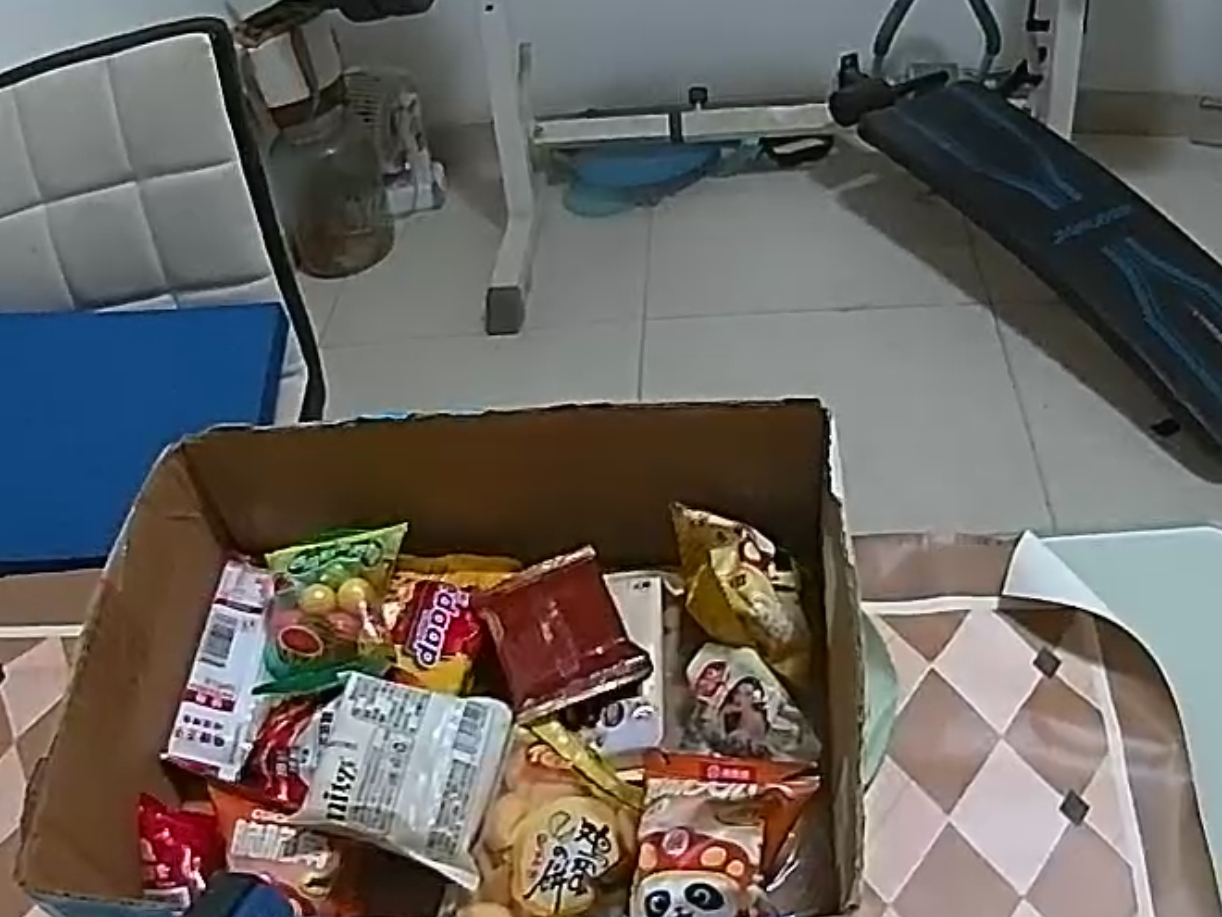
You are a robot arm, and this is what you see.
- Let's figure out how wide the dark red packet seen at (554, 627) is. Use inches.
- Close to 2.4 inches.
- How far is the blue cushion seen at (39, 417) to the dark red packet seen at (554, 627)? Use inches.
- Roughly 33.5 inches in a straight line.
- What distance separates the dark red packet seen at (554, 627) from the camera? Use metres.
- Somewhere near 0.532 metres.
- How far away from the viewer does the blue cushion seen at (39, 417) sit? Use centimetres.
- About 102.7 centimetres.
